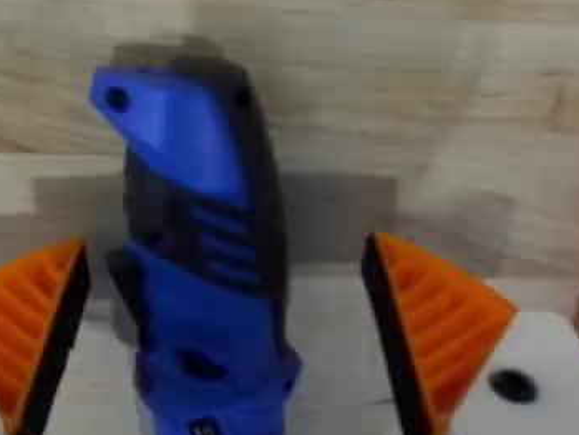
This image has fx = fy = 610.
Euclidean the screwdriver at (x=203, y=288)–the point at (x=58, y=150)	6.5 cm
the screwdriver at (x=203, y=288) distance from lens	17.5 cm
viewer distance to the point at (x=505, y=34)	20.2 cm
